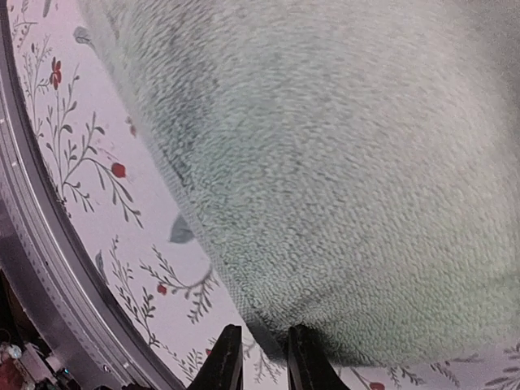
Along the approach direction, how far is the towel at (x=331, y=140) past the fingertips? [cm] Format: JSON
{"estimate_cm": 0.6}
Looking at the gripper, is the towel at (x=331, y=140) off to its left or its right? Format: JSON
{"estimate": "right"}
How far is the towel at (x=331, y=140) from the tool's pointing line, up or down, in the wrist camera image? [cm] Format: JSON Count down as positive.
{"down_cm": -7.0}
